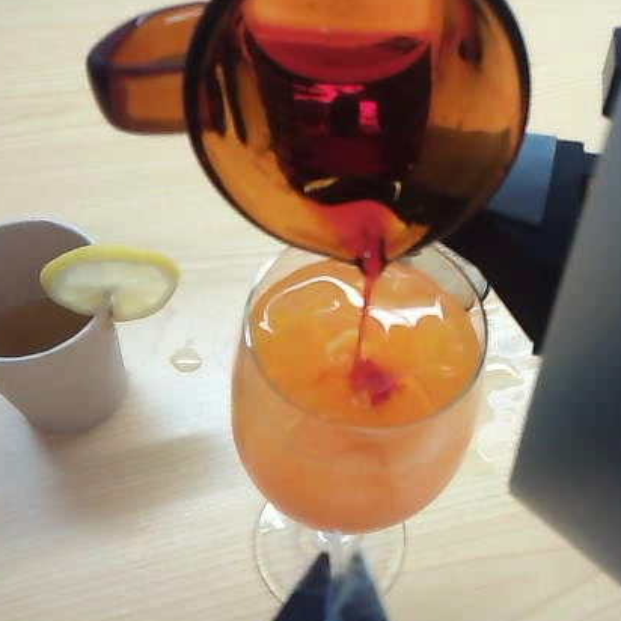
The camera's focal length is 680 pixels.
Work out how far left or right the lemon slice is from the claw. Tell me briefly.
11.5 cm to the left.
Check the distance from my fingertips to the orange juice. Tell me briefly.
The gap is 8.9 cm.
